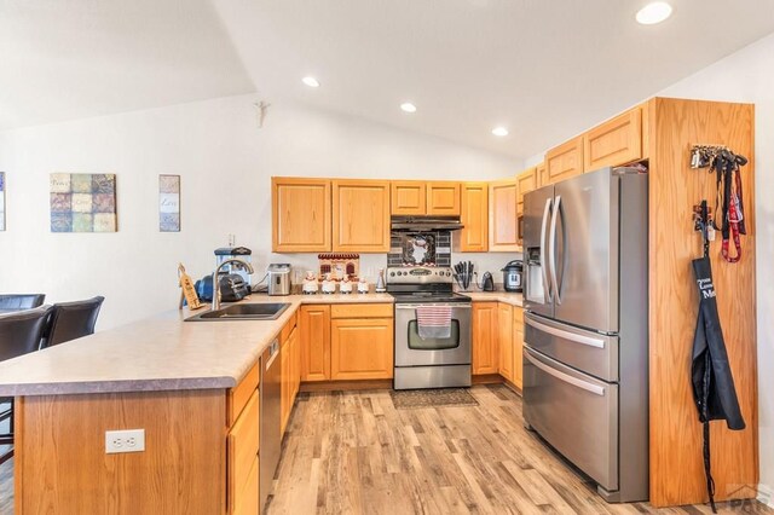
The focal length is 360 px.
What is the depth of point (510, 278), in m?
3.79
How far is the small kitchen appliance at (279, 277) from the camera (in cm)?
358.4
